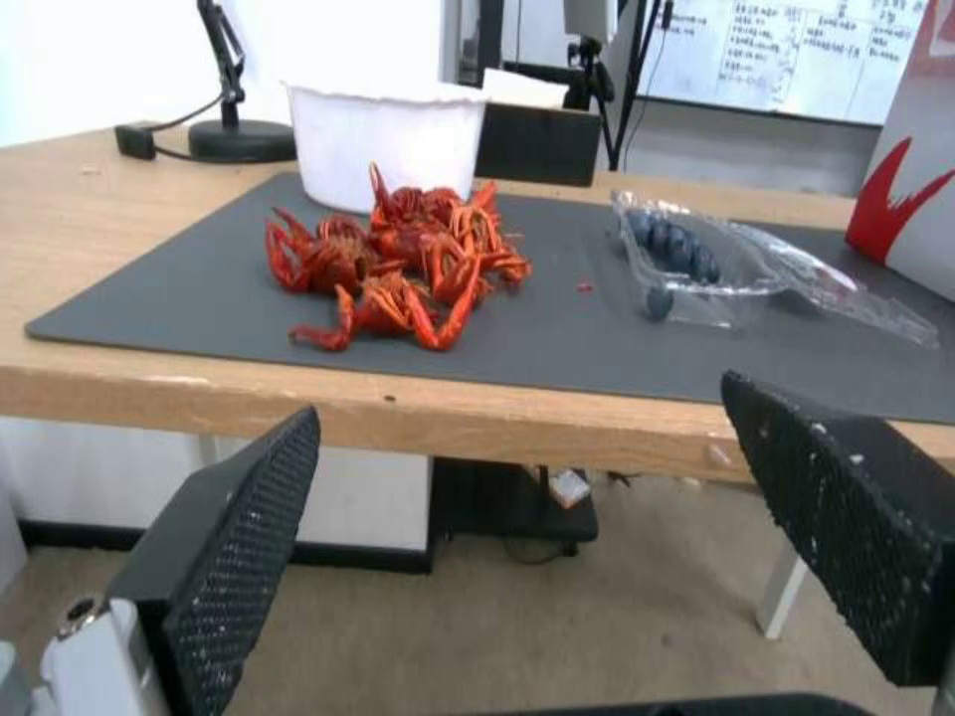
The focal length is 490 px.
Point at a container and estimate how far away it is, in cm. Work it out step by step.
Pixel: (419, 130)
Endpoints: (296, 147), (477, 147)
Size in the image = 477 - 296 = 181 px
Actual size ≈ 18.5 cm
Depth = focal length · actual size / size in the image = 490 · 18.5 / 181 = 50.1 cm
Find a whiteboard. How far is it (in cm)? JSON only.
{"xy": [807, 58], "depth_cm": 231.6}
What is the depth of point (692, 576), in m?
1.239
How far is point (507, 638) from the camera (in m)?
1.069
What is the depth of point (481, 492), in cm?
128.0
